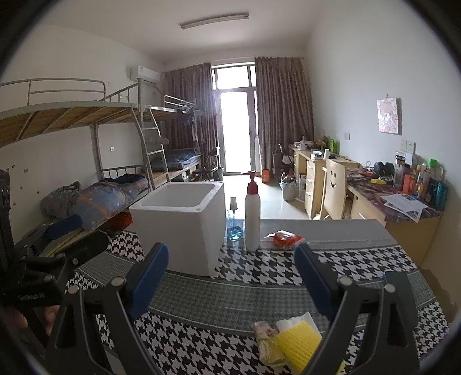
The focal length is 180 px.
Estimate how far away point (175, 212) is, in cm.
30.4
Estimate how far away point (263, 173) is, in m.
3.46
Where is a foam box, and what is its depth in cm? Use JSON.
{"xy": [184, 227], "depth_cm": 31.3}
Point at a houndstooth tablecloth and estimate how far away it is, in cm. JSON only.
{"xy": [259, 271], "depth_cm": 36.4}
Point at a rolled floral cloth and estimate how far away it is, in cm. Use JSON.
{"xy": [266, 340], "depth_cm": 17.8}
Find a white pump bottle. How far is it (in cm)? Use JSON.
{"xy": [252, 213], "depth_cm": 40.2}
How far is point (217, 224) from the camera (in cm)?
40.2
